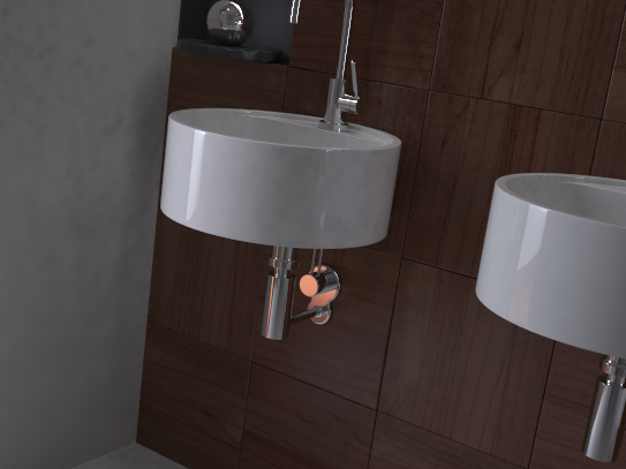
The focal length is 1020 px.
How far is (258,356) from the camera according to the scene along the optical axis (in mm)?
2196

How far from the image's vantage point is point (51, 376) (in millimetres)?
2153

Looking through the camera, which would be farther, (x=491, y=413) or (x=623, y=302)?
(x=491, y=413)

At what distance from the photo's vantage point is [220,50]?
2.04 m

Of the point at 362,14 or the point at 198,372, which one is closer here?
the point at 362,14

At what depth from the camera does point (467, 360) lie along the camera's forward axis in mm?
1922

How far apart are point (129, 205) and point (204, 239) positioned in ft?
0.60

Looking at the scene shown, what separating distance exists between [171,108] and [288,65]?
1.01ft

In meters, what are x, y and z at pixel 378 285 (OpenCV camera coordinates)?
(0.13, 0.10, 2.01)

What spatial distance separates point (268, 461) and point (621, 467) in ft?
2.50

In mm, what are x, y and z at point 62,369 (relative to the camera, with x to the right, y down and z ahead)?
(-544, 294, 2178)

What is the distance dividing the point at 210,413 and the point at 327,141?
2.40 feet

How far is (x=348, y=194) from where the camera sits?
169 cm

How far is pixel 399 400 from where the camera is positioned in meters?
2.01

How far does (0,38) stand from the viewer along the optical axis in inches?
72.3

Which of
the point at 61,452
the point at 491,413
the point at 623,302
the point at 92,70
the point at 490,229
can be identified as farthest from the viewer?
the point at 61,452

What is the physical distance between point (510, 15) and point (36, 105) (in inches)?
34.9

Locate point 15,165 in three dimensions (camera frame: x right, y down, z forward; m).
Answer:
(-0.57, -0.13, 1.94)

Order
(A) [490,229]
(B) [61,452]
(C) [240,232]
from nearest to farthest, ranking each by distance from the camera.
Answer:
(A) [490,229] < (C) [240,232] < (B) [61,452]

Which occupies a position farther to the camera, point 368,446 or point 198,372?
point 198,372

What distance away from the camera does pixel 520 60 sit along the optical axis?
5.89 feet

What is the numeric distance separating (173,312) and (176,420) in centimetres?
26

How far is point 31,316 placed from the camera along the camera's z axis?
2063mm
